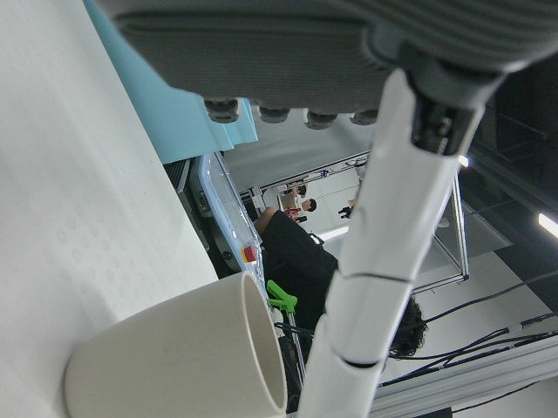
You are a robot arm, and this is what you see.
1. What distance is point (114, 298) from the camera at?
In camera coordinates, point (114, 298) has a depth of 28.9 cm.
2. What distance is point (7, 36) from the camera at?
In camera coordinates, point (7, 36) has a depth of 26.3 cm.
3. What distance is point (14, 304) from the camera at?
In camera coordinates, point (14, 304) has a depth of 19.7 cm.
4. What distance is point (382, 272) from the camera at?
In camera coordinates, point (382, 272) has a depth of 9.9 cm.
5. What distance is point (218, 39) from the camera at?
In camera coordinates, point (218, 39) has a depth of 7.8 cm.
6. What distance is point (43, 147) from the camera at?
In camera coordinates, point (43, 147) has a depth of 26.3 cm.
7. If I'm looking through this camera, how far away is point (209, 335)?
Point (209, 335) sits 19.2 cm from the camera.
